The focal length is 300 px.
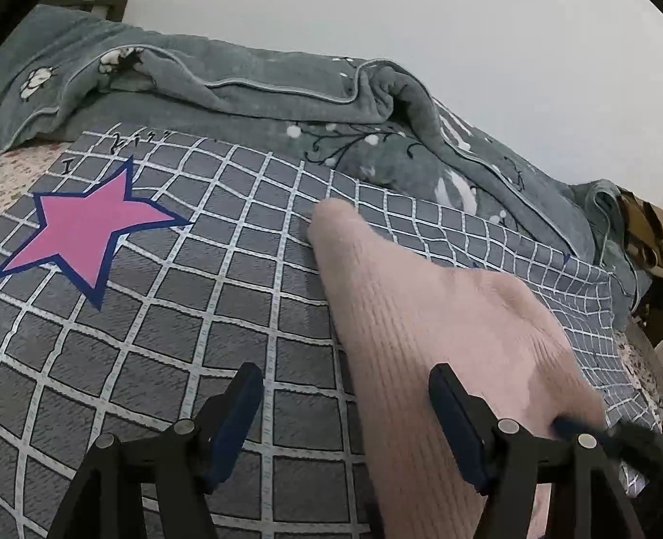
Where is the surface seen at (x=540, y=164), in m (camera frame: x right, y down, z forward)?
(0.663, -0.353, 0.728)

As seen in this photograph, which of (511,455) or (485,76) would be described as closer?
(511,455)

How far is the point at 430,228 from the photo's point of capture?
39.2 centimetres

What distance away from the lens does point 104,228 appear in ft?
0.60

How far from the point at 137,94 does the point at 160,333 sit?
36.5 cm

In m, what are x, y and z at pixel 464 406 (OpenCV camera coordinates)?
(0.044, 0.045, 0.083)

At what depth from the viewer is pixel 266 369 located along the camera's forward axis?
15.9cm

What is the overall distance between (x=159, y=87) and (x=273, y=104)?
16.6cm

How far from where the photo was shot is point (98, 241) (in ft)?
0.56

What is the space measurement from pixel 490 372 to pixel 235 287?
0.18 meters

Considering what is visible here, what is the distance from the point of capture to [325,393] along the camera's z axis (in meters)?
0.16

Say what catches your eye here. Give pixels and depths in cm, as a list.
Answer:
- grey checked bed cover (159, 341): 14.3 cm

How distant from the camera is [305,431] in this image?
0.444ft

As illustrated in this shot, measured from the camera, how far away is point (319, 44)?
0.61 m

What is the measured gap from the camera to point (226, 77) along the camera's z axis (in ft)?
1.08

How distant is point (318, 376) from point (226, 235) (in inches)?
5.75

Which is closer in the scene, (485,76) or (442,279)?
(442,279)

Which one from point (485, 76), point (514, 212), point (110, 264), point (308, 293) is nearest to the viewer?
point (110, 264)
